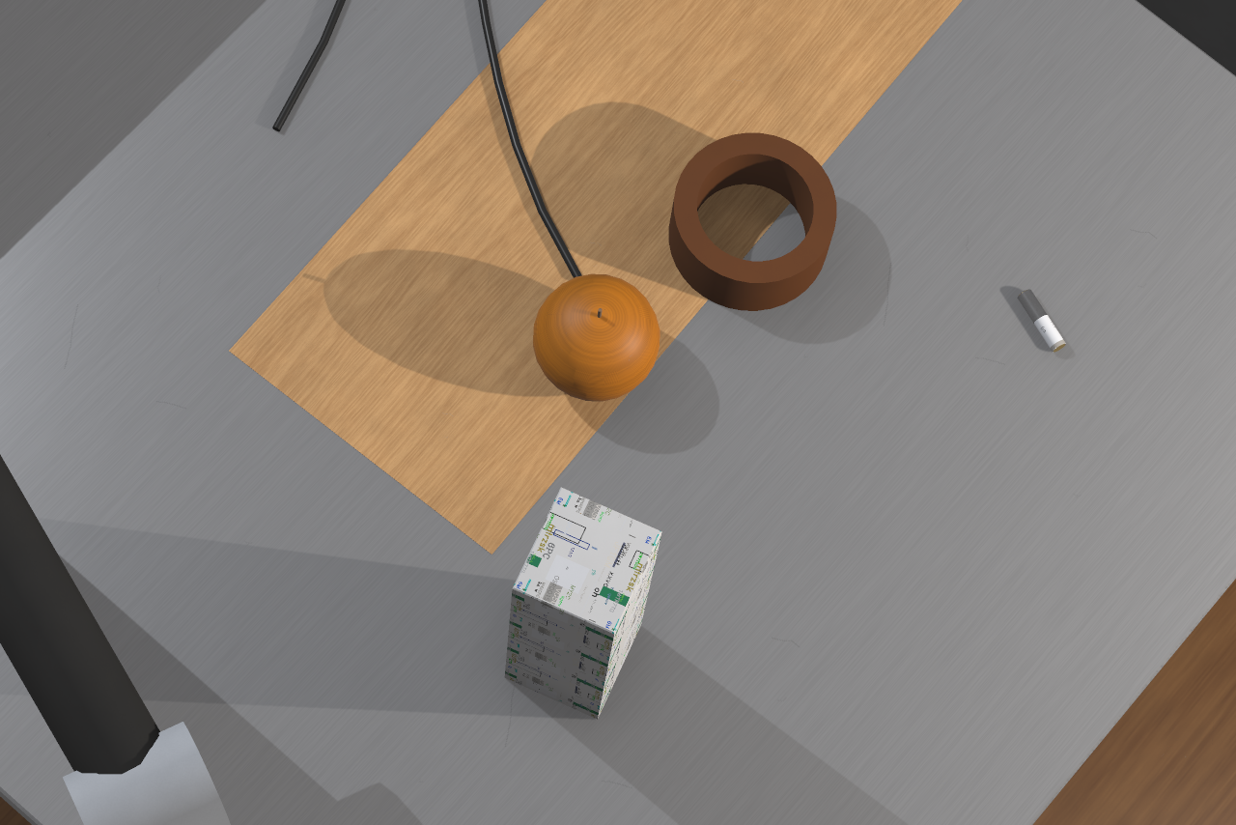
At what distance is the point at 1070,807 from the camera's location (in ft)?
8.816

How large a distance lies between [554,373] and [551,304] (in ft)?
0.143

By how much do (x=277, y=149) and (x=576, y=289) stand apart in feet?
0.795

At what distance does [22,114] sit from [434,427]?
0.350m

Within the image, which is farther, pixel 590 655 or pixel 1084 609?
pixel 1084 609

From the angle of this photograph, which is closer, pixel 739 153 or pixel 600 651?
pixel 600 651

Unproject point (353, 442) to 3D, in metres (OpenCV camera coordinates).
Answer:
(-0.170, 0.020, 2.043)

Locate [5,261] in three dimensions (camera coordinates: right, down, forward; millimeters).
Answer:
(-399, -98, 2073)

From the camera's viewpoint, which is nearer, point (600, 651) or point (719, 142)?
point (600, 651)

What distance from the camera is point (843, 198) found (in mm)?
2122

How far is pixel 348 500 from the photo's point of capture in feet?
6.660

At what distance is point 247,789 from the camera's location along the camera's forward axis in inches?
77.24

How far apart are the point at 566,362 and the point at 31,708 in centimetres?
39.6

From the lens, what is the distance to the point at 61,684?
1.526m

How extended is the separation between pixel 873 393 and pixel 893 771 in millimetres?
252

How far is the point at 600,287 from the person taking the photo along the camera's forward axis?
201.3 cm

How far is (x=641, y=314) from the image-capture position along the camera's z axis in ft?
6.605

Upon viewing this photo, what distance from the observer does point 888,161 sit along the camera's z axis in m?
2.133

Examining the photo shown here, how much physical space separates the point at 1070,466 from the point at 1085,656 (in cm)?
12.8

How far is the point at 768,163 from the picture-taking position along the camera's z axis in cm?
208.7

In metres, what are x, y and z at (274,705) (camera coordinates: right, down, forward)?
(-0.214, 0.182, 1.981)
